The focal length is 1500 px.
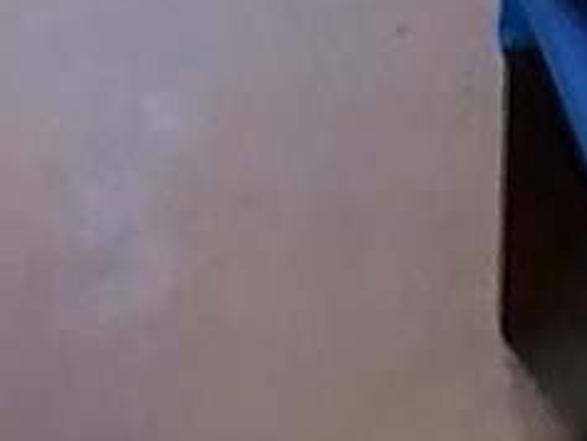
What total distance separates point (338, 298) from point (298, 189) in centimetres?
30.3

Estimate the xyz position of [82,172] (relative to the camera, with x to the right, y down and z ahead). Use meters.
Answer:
(-0.209, -0.049, 1.561)

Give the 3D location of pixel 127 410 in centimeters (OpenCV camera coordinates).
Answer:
(-13.4, 15.5, 127.8)

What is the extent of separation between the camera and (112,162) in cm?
155.2

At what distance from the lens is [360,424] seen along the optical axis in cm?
121.3

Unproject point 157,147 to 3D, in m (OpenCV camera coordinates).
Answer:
(-0.134, -0.074, 1.538)

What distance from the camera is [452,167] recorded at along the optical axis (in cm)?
156.5

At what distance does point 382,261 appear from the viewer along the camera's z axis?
1288mm

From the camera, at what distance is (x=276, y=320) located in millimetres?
1278

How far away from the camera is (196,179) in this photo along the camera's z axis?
1.544 metres

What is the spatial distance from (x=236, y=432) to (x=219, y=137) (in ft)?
1.283

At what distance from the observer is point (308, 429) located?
3.990 ft

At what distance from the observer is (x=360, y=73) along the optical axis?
150.9cm

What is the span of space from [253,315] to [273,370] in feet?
0.172

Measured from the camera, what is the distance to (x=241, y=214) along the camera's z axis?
1.573 meters
